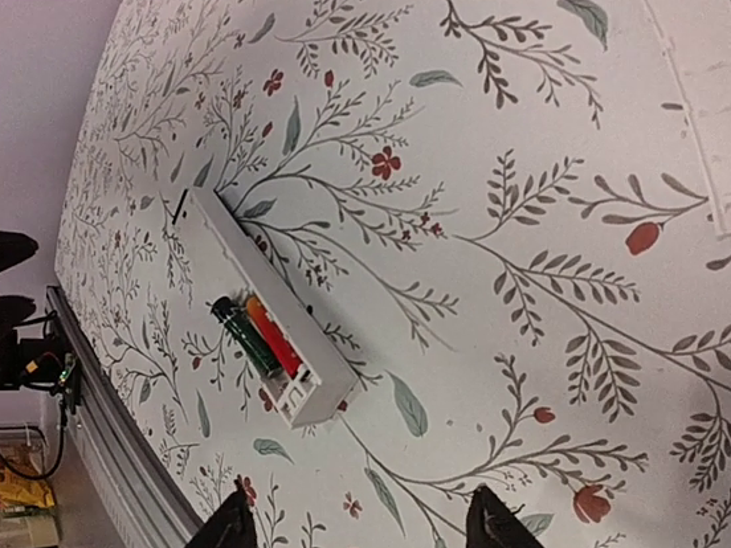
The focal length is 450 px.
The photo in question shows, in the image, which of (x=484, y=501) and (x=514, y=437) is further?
(x=514, y=437)

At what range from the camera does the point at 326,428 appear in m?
0.187

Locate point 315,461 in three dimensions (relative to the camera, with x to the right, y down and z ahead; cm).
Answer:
(-2.2, 8.4, 18.9)

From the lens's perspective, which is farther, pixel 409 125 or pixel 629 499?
pixel 409 125

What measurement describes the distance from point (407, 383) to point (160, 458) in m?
0.240

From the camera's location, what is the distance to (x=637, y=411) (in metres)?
0.108

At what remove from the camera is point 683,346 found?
0.101 metres

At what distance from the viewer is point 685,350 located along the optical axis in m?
0.101

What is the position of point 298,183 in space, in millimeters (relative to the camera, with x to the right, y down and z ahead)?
(-32, -43, 211)

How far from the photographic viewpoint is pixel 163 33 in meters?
0.383

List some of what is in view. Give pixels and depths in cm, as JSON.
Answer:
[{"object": "remote", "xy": [273, 313], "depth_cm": 18.3}]

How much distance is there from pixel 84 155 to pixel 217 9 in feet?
1.262

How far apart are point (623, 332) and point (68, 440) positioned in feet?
2.211

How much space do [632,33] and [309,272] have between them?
0.160 m

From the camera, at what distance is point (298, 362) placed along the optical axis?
0.172 meters

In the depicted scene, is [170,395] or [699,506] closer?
[699,506]

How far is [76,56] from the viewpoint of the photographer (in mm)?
597

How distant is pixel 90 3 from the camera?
581mm
